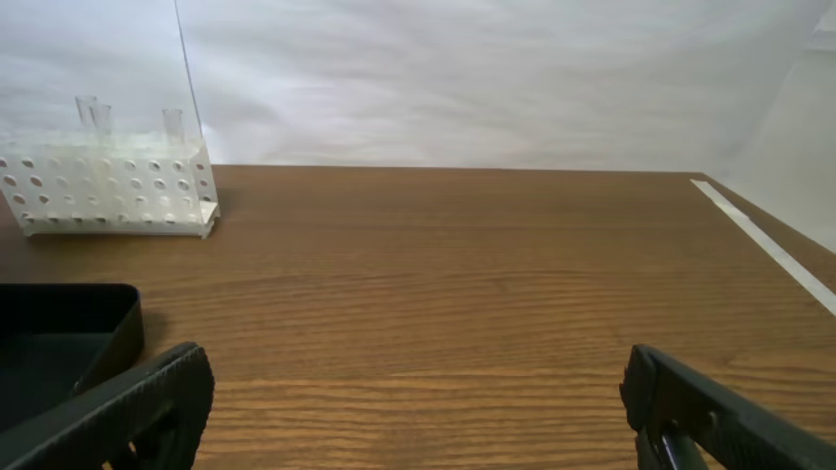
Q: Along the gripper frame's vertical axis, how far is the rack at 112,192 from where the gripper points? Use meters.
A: 0.084 meters down
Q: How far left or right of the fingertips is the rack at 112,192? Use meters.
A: 0.305 meters to the left
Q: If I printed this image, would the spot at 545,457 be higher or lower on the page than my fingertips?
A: lower
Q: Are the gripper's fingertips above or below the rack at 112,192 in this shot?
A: below
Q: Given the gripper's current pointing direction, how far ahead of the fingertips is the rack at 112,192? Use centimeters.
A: approx. 31.1 centimeters
